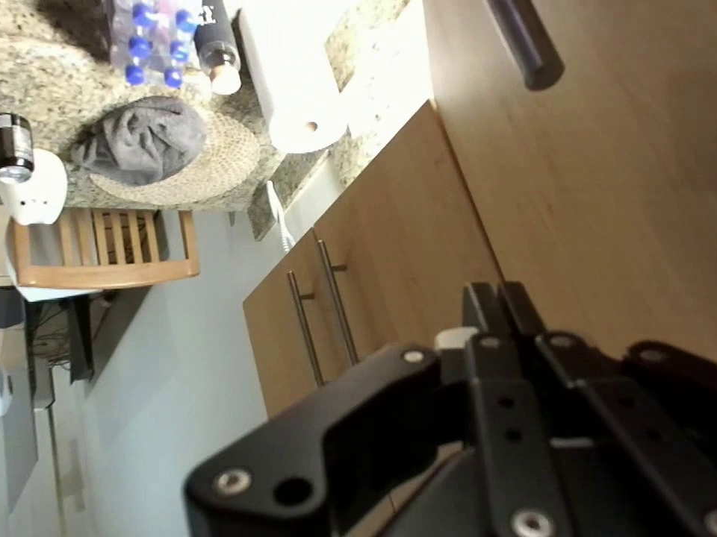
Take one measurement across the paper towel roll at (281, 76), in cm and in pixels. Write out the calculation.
Physical size ≈ 15.1 cm
Endpoints: (253, 85), (328, 62)
Size in the image = √((328 − 253)² + (85 − 62)²) = 78 px
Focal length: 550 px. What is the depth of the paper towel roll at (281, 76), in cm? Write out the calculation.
Distance from the camera = focal length × physical size / size in the image = 550 × 15.1 / 78 = 106.5 cm
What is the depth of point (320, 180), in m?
1.293
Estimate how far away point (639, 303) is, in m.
0.387
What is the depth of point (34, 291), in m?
1.563
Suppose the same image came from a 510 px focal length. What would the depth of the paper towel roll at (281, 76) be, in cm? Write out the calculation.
Distance from the camera = focal length × physical size / size in the image = 510 × 15.1 / 78 = 98.7 cm
